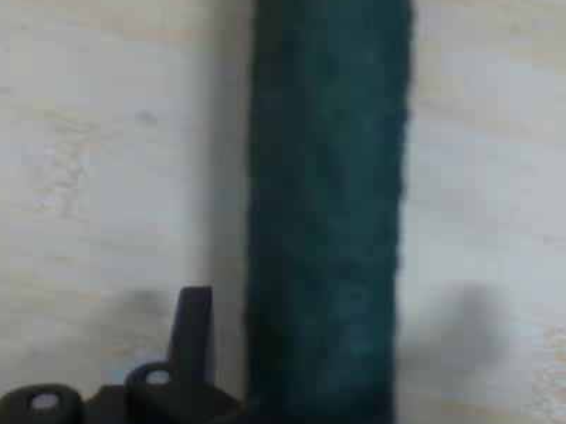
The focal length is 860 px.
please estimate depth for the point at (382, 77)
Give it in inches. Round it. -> about 8 in
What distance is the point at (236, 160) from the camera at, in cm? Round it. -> about 22 cm
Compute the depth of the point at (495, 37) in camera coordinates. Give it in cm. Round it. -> about 24 cm
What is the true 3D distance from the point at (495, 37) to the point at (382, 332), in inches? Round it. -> about 4 in
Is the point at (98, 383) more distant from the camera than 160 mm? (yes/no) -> yes
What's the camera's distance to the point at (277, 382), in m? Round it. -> about 0.20 m
